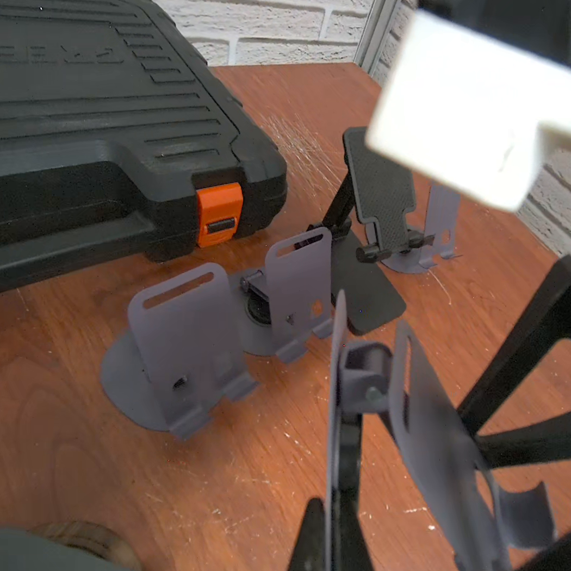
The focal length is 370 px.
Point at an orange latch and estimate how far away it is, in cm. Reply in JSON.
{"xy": [221, 200], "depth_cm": 28.1}
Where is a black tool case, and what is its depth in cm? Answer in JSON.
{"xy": [29, 125], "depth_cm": 23.8}
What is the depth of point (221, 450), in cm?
24.6
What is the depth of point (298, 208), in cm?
39.8
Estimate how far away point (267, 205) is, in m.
0.316
